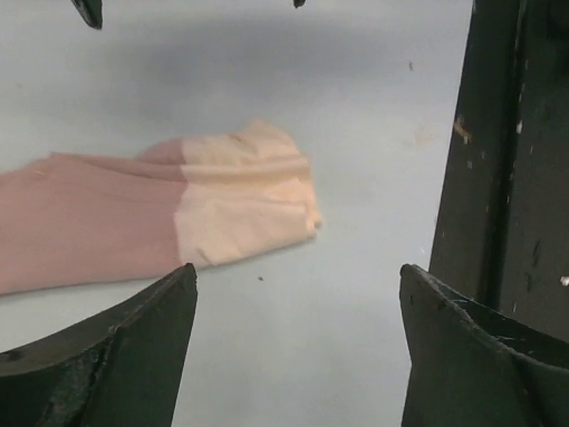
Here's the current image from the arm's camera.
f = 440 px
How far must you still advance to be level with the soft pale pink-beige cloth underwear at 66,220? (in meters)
about 0.103 meters
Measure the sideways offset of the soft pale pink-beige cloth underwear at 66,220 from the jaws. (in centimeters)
15.2 centimeters left
